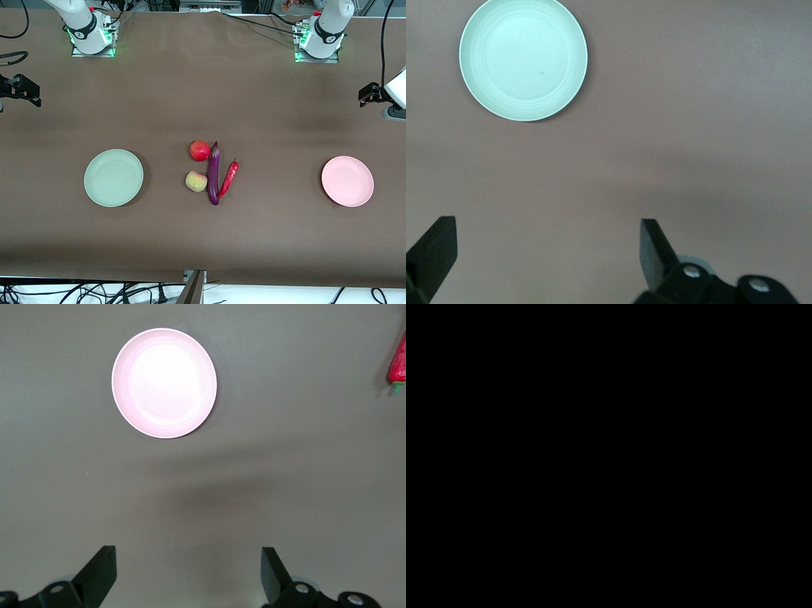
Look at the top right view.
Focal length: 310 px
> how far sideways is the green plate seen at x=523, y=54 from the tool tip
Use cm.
Left: 7.3 cm.
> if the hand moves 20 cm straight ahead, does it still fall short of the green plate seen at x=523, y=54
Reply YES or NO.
YES.
